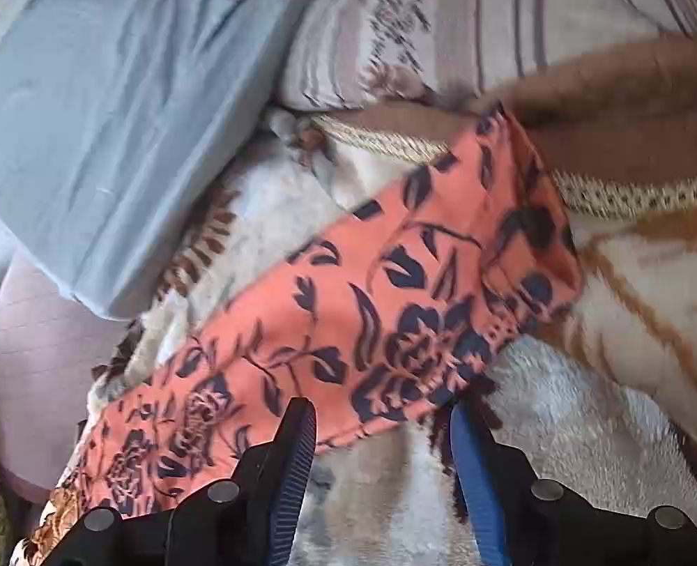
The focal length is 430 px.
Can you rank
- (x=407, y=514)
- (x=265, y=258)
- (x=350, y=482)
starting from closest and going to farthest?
(x=407, y=514)
(x=350, y=482)
(x=265, y=258)

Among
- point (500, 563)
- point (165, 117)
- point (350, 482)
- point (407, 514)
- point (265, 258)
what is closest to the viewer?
point (500, 563)

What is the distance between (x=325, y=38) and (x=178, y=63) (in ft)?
0.461

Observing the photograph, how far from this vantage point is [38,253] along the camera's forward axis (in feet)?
1.115

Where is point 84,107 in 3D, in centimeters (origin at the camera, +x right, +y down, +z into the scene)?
(-26.7, -17.6, 34.5)

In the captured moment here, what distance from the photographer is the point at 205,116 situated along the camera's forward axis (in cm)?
33.7

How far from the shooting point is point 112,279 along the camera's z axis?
1.138 ft

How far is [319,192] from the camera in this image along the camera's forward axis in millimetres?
291

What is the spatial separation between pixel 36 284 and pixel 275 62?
42.0 centimetres

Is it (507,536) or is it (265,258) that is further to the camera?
(265,258)

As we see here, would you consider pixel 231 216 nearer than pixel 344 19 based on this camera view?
No

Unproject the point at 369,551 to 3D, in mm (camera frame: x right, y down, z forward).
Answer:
(6, 101, 140)

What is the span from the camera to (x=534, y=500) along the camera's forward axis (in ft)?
0.225

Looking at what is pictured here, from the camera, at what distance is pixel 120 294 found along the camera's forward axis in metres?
0.363

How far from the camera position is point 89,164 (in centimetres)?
33.7

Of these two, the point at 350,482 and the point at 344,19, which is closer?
the point at 350,482

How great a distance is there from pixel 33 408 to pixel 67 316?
17.1 cm

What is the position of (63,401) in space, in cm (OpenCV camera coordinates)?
(-41.4, 16.5, 50.1)

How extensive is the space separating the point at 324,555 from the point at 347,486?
33 mm

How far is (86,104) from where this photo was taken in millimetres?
345

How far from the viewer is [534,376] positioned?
0.445 ft

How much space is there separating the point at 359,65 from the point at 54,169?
12.15 inches

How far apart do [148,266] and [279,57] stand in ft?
0.753
